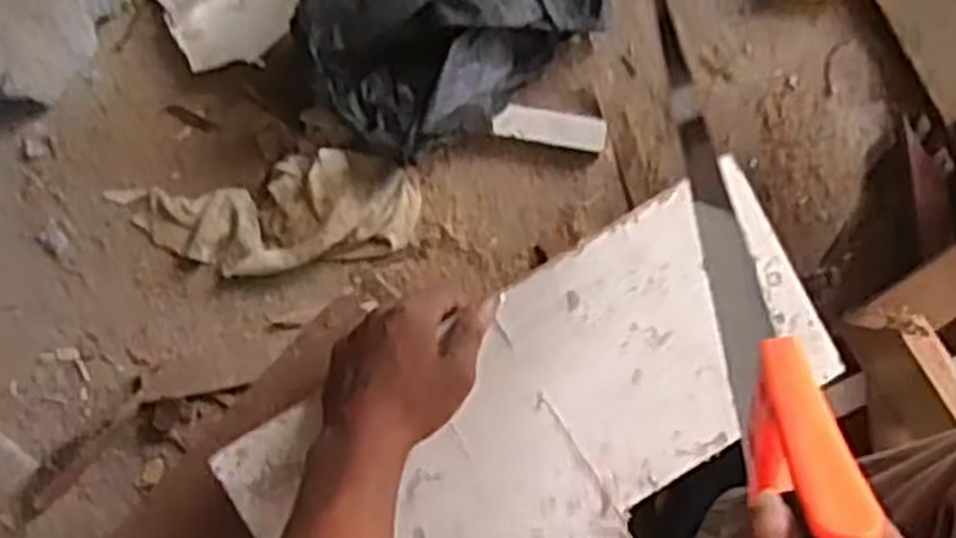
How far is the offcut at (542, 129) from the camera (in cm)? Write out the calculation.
Endpoints: (492, 118), (607, 139)
Actual span ~ 10.6 cm
Span in the image = sqrt((607 - 492)**2 + (139 - 118)**2) = 117 px
Focal length ~ 980 px
Depth = focal length * actual span / span in the image = 980 * 10.6 / 117 = 88.8 cm
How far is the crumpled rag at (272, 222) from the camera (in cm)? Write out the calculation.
Endpoints: (150, 240), (419, 185)
Actual span ~ 25.6 cm
Span in the image = sqrt((419 - 150)**2 + (240 - 185)**2) = 275 px
Depth = focal length * actual span / span in the image = 980 * 25.6 / 275 = 91.2 cm
